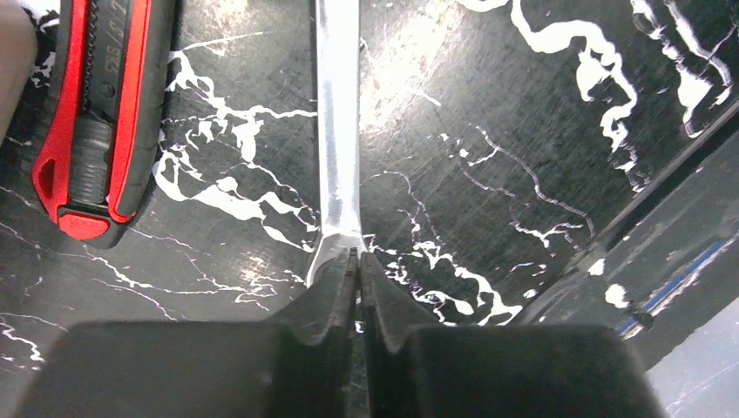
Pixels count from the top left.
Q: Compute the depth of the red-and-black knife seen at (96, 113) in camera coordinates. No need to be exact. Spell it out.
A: fourteen centimetres
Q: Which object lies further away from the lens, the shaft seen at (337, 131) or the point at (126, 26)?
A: the shaft seen at (337, 131)
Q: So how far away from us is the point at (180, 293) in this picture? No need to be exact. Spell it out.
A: nineteen centimetres
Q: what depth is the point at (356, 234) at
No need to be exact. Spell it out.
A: nineteen centimetres
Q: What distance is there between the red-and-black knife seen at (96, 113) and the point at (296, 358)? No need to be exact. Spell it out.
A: fourteen centimetres
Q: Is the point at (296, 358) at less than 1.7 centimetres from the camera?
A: nope
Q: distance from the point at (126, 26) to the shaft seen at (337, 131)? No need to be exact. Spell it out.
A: eight centimetres
